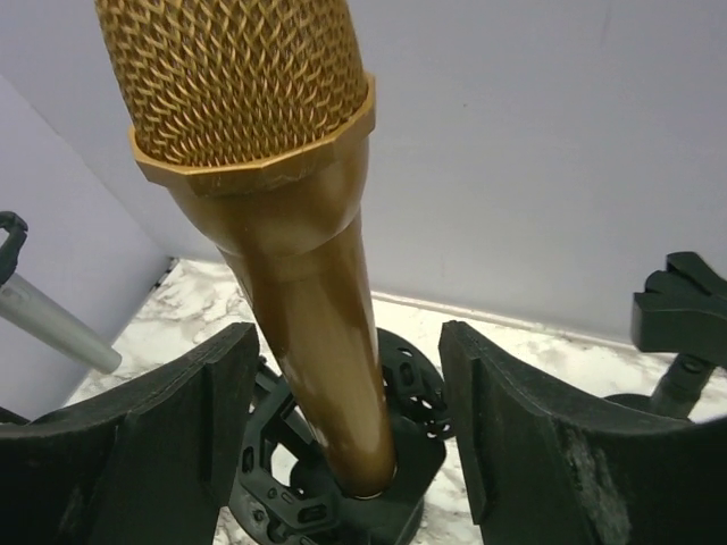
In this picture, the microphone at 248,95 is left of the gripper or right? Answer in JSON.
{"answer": "left"}

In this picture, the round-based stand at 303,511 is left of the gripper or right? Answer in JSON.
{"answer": "left"}

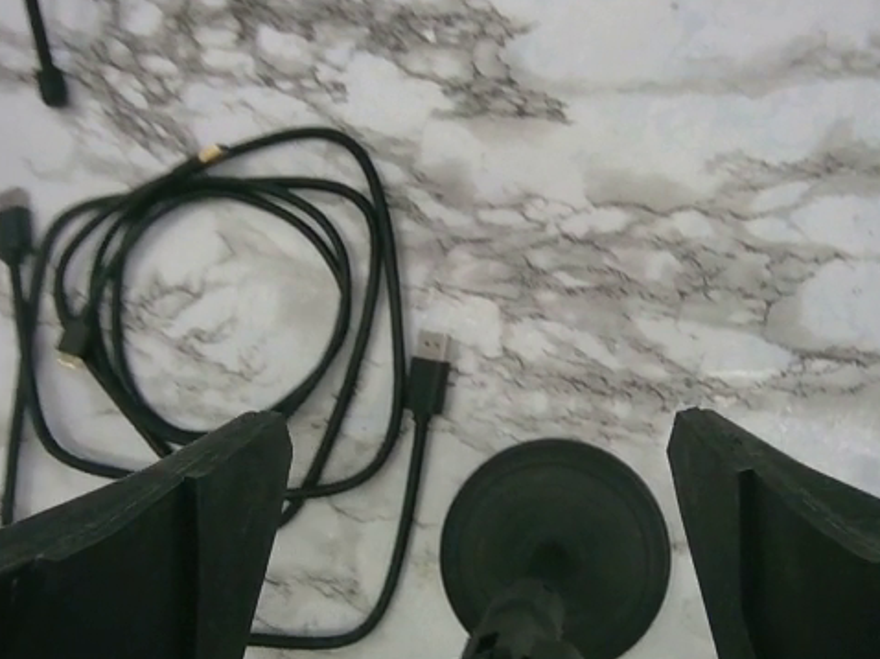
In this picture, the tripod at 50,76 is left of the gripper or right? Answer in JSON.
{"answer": "left"}

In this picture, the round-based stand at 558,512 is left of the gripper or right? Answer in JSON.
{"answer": "right"}

